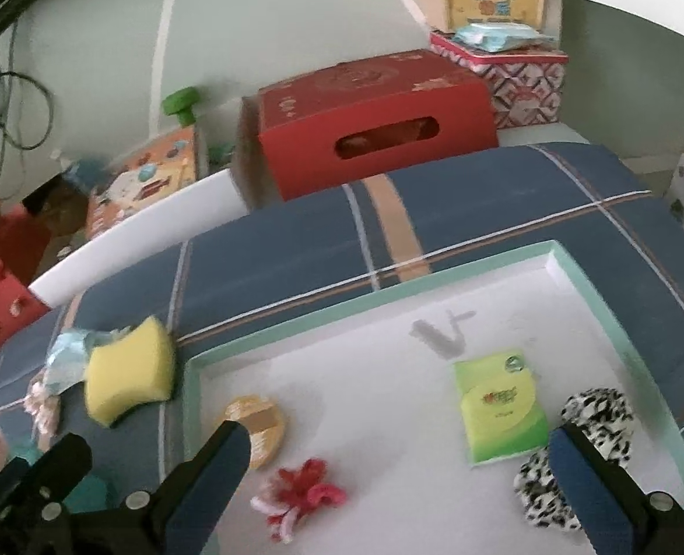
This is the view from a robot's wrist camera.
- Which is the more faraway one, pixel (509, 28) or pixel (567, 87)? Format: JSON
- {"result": "pixel (567, 87)"}
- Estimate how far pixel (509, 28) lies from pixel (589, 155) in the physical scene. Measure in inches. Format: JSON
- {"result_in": 10.7}
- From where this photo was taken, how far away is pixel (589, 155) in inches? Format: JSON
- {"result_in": 13.5}
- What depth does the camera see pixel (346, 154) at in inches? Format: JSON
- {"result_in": 18.5}
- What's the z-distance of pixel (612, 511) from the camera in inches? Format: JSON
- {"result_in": 1.9}
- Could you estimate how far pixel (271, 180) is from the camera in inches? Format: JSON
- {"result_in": 22.0}
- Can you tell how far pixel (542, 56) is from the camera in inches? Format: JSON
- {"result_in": 17.6}
